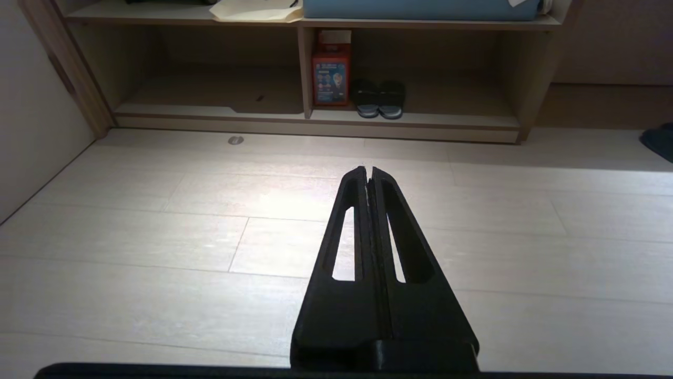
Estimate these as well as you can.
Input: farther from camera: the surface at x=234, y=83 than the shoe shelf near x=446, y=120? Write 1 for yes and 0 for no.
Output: 1
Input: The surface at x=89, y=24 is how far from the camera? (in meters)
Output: 1.224 meters
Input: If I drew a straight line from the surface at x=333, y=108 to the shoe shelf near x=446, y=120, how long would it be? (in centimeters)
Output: 43.6 centimeters
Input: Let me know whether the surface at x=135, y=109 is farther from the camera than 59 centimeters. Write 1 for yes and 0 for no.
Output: 1
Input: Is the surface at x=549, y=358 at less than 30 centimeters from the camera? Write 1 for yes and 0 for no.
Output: 0
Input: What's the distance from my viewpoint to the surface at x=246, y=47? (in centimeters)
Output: 162.3 centimeters
